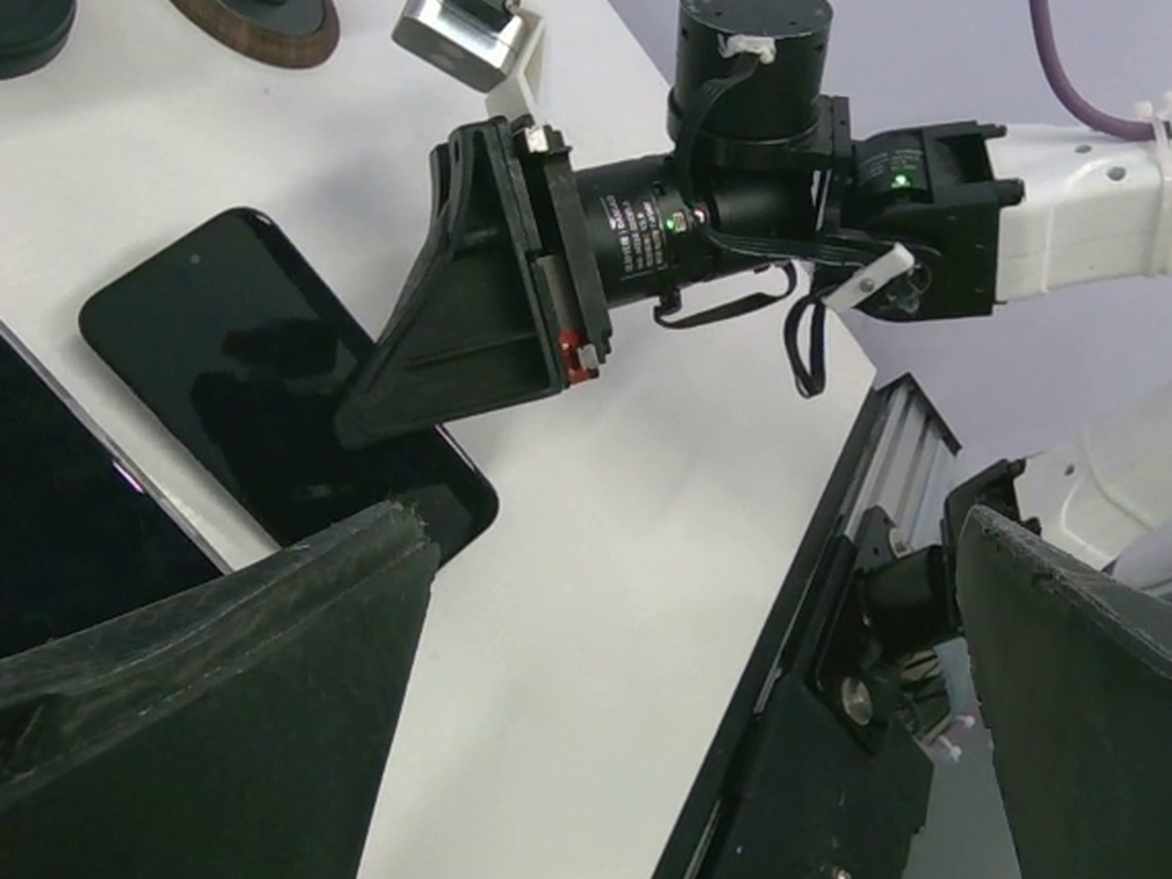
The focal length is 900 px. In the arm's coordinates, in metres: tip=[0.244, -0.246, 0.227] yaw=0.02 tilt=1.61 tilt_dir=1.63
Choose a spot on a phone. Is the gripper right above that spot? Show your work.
Phone: pixel (9, 536)
Spot straight below the gripper: (176, 816)
Offset right in the picture ≈ -0.075 m
Offset up in the picture ≈ 0.058 m
Picture right, in the arm's axes = (cos(yaw), sin(yaw)) = (cos(0.02), sin(0.02)) = (1.000, 0.020)
Picture up, in the arm's axes = (-sin(yaw), cos(yaw)) = (-0.020, 1.000)
Move = offset right * picture right + offset up * picture up = -0.075 * (1.000, 0.020) + 0.058 * (-0.020, 1.000) = (-0.076, 0.057) m
Target = tip + move = (0.244, -0.246) + (-0.076, 0.057) = (0.168, -0.189) m
Distance to move = sqrt((-0.076)^2 + 0.057^2) = 0.095 m
Lined up (within 0.02 m)? 0.095 >= 0.02, so no
